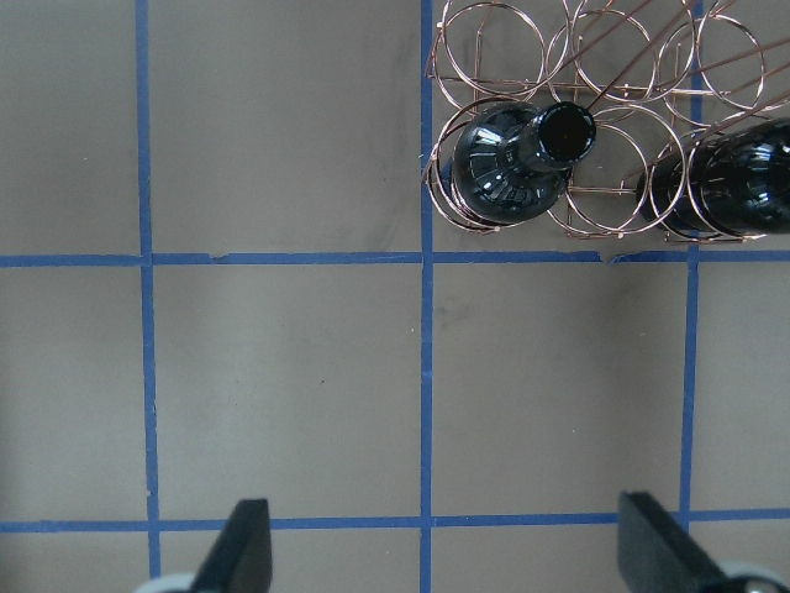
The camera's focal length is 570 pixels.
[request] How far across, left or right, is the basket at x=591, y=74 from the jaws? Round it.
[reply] 6in right.
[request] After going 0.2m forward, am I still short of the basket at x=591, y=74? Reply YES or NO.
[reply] YES.
